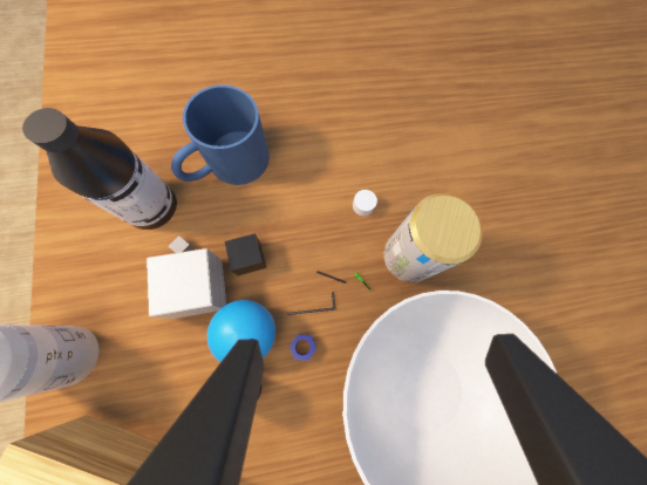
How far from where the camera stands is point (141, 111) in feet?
1.445

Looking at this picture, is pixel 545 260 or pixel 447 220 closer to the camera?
pixel 447 220

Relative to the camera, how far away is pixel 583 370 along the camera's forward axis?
0.366m

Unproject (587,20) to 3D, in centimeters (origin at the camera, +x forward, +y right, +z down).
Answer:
(50.8, 43.5, -36.3)

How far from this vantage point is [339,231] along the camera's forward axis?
0.404 metres

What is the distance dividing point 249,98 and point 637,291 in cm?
52.6

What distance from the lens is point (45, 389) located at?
12.21 inches

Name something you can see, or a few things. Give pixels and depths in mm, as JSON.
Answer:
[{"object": "hex key", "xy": [314, 311], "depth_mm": 375}, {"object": "nut", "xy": [294, 347], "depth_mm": 354}, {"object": "bowl", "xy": [437, 414], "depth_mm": 347}, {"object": "block", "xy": [185, 284], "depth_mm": 325}, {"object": "can", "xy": [434, 238], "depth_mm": 276}, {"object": "cap", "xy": [365, 203], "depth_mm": 394}]

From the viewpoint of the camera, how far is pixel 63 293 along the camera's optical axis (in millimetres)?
377

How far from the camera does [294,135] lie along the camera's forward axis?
1.435 ft

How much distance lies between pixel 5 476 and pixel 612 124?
777 millimetres

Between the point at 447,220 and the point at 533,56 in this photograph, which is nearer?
the point at 447,220

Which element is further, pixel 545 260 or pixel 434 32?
pixel 434 32

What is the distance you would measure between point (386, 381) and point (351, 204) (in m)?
0.213

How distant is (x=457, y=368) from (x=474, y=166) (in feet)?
0.859

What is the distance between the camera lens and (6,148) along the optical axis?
1299 mm

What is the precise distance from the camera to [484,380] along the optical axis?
0.347m

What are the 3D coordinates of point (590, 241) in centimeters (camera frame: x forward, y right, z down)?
(40.8, 35.2, 0.0)
